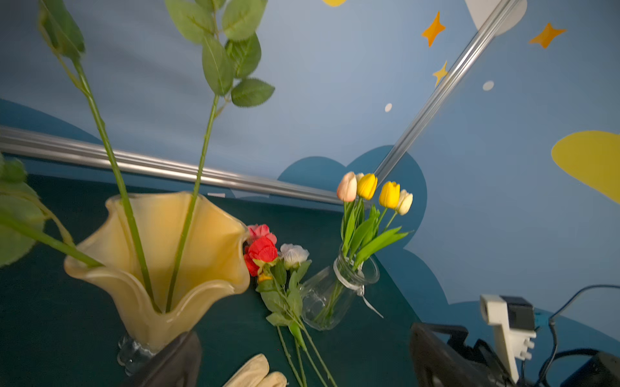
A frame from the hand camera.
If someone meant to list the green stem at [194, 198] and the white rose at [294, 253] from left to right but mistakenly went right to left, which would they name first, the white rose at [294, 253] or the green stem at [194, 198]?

the white rose

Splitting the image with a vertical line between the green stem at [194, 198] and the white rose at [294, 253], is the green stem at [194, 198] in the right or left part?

left

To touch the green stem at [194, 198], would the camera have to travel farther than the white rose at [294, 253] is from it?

no

